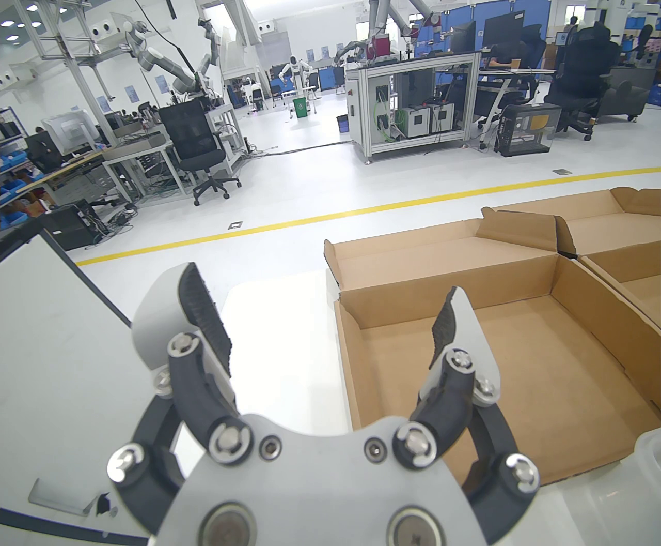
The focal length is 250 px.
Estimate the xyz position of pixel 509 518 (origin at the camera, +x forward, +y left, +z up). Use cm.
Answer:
(5.1, -4.4, -5.7)

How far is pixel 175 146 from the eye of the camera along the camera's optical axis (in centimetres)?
269.8

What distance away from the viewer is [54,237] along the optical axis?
2.46m

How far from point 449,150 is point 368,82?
1.18 meters

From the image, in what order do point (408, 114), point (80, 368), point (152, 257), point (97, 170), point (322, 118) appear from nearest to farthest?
point (80, 368), point (152, 257), point (408, 114), point (97, 170), point (322, 118)

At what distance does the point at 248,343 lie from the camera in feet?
1.28

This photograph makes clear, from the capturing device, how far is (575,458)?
204 mm

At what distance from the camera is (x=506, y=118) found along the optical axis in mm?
2374

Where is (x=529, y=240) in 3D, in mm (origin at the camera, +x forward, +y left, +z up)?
(375, -325, 56)

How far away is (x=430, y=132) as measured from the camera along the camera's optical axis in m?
2.81

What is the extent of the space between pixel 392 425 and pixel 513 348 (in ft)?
1.07

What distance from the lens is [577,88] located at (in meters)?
2.27

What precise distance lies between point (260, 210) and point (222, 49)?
3.31 meters

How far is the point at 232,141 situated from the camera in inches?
142.52

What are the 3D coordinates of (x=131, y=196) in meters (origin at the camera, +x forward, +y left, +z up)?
(3.319, 2.650, 1.116)

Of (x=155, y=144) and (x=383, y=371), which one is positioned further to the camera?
(x=155, y=144)

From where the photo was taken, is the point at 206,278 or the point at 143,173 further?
the point at 143,173

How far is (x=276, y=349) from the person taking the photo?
0.38 meters

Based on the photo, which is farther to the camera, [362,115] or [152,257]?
[362,115]

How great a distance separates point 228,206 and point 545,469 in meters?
2.90

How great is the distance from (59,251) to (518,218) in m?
0.81

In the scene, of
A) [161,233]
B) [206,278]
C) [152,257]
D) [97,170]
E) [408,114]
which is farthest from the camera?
[97,170]

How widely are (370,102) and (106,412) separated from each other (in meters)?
3.17
